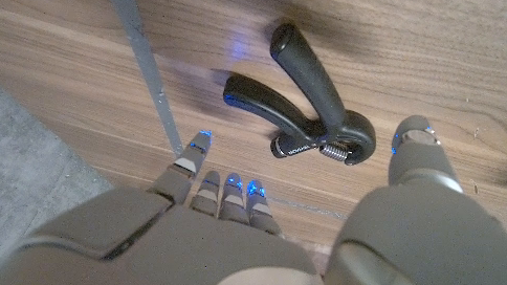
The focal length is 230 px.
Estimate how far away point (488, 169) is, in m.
0.237
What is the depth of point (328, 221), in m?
0.485
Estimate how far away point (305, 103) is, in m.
0.209
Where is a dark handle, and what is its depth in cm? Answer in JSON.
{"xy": [293, 55], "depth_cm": 14.7}
